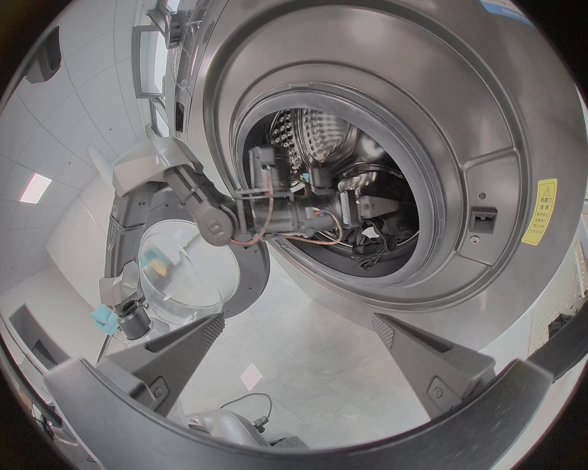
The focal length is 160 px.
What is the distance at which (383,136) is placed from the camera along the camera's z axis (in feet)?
0.299

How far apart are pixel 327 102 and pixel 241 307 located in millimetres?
526

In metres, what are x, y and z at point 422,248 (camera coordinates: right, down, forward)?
(0.127, 0.013, 0.132)

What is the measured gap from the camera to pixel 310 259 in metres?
0.348

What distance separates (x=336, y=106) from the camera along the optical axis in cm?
9.4

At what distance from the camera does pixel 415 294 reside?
18.6cm

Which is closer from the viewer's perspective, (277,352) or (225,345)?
(277,352)

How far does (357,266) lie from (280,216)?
18.8cm

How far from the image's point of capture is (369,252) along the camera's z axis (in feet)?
0.941

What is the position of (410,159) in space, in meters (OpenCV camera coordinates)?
(0.082, -0.053, 0.090)

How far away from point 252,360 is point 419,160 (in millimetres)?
784

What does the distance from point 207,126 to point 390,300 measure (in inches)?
17.05

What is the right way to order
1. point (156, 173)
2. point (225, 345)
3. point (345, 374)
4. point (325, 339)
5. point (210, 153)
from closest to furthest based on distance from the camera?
point (156, 173), point (210, 153), point (345, 374), point (325, 339), point (225, 345)

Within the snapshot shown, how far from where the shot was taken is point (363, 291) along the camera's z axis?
0.953 feet

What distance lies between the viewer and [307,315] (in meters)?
0.611

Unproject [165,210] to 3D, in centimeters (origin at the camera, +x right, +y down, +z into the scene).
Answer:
(-28.5, -5.3, 29.1)

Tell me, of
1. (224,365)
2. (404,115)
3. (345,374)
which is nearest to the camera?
(404,115)

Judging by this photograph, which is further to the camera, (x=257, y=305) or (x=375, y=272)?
(x=257, y=305)

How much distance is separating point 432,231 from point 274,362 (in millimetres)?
659

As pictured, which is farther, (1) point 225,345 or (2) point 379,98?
(1) point 225,345

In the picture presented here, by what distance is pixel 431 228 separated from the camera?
11.2cm

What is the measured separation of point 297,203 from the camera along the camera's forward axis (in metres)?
0.209

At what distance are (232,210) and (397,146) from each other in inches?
7.46
